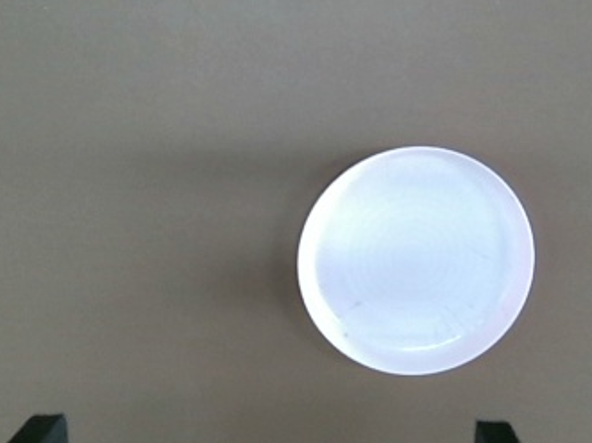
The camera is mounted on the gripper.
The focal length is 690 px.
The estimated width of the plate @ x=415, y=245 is 18.6 centimeters.
